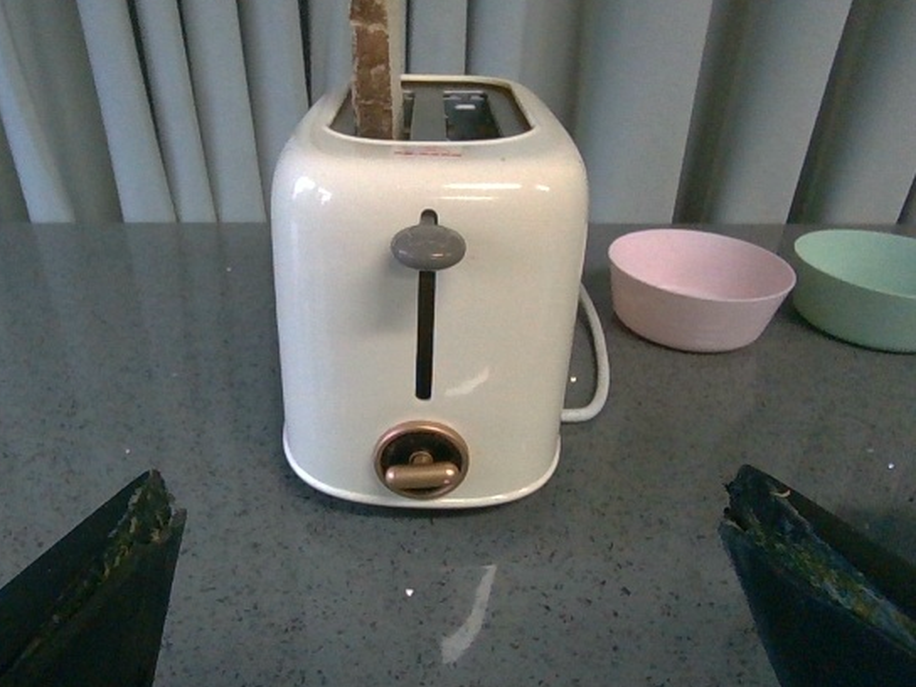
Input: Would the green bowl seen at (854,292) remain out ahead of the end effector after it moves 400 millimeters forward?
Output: no
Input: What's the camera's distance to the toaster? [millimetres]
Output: approx. 215 millimeters
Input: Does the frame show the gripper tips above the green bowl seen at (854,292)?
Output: no
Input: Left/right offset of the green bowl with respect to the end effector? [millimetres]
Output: right by 291 millimeters
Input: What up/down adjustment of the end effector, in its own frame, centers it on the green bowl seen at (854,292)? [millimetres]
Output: down by 115 millimeters
